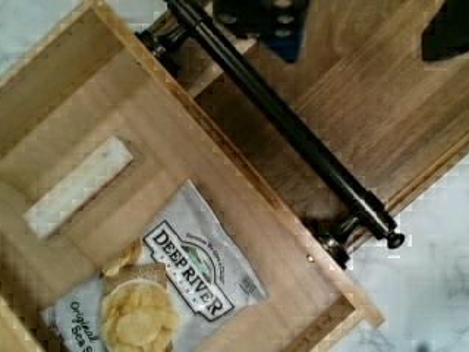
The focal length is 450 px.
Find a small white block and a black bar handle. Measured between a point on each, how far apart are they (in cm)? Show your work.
Small white block: at (79, 187), depth ≈ 41.8 cm
Black bar handle: at (285, 125), depth ≈ 38.0 cm
Gap across the image ≈ 19.5 cm
Depth gap = 41.8 − 38.0 = 3.8 cm
Total distance = √(gap across the image² + depth gap²) = √(19.5² + 3.8²) = 19.9 cm
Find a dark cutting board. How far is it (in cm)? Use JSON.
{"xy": [409, 110], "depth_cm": 43.9}
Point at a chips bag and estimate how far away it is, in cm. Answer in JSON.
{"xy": [167, 286], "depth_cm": 39.8}
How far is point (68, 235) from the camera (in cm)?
44.5
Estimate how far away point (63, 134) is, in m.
0.456
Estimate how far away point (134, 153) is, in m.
0.449
